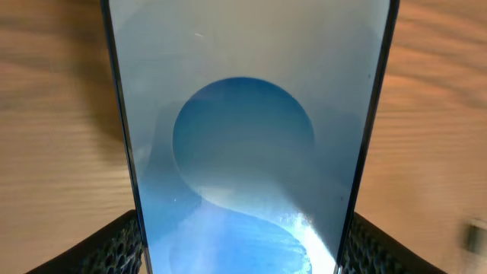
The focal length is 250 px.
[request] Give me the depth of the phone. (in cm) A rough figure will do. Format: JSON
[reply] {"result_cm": 7}
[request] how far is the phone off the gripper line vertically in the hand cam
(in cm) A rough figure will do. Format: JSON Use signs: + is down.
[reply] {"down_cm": -6}
